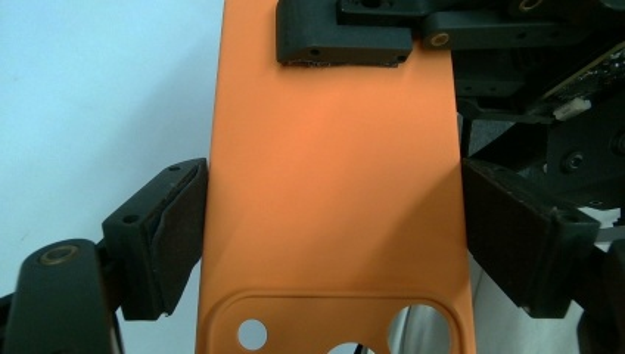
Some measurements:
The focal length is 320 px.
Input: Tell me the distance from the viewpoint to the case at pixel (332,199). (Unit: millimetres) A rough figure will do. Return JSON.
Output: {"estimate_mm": 86}
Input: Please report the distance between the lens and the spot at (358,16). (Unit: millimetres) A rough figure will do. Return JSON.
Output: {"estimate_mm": 91}
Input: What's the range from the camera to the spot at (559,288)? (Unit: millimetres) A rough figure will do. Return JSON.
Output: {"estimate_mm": 66}
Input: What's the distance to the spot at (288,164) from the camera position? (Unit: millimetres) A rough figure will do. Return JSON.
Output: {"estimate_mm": 86}
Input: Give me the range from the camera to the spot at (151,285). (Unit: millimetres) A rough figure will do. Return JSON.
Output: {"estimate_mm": 67}
